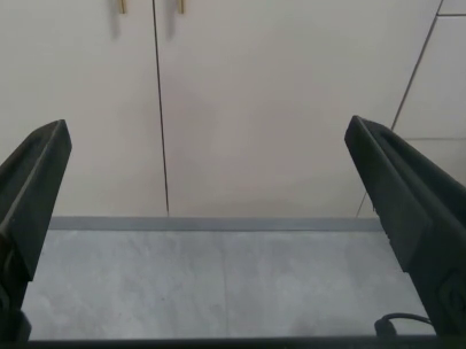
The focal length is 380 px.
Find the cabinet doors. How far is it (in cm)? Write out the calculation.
Position in the image: (277, 72)
Edge pixels: (161, 76), (409, 76)
Apparent size = 409 - 161 = 248 px
Actual size ~ 39.2 cm
Distance = focal length * actual size / apparent size = 380 * 39.2 / 248 = 60.1 cm
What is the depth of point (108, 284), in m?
0.802
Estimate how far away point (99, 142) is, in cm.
68.4
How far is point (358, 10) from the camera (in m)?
0.527
